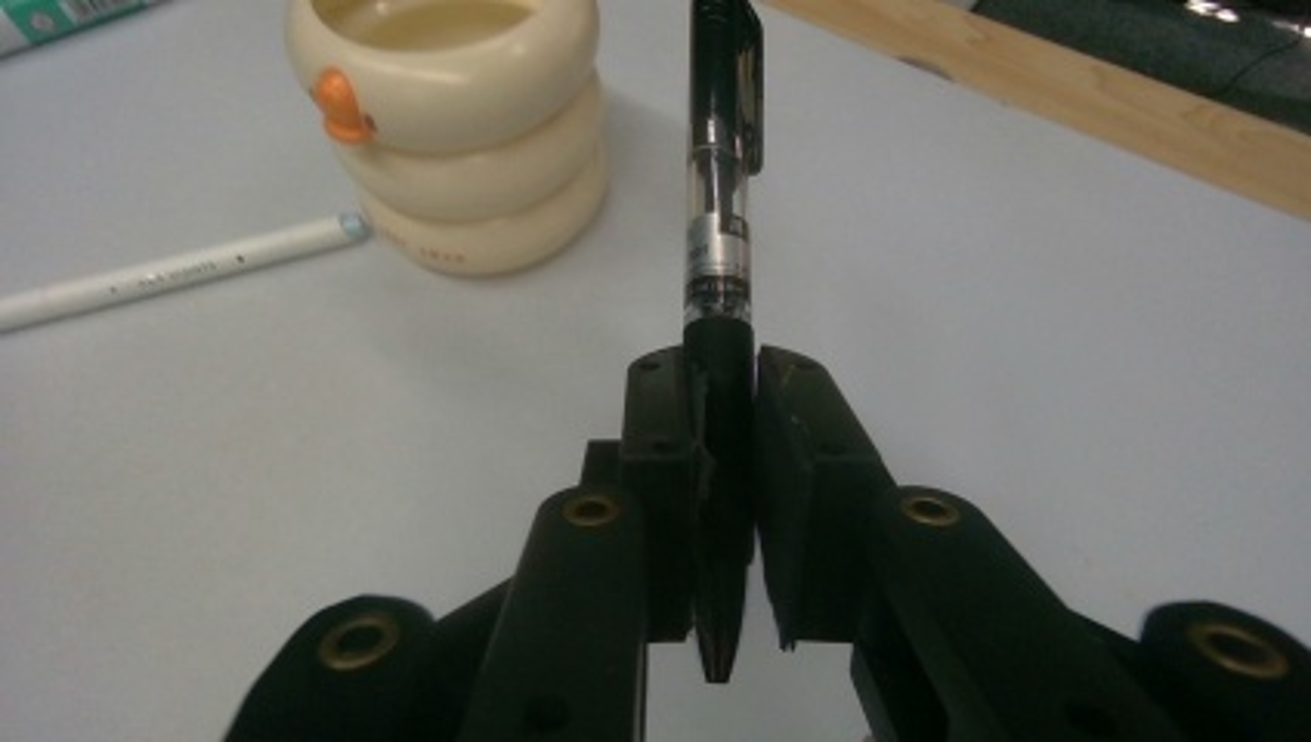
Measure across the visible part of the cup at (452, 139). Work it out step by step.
Physical span ~ 9.5 cm
Endpoints: (332, 139), (604, 139)
Span in the image = 604 - 332 = 272 px
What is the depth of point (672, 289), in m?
0.28
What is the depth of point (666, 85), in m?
0.34
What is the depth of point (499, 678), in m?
0.05
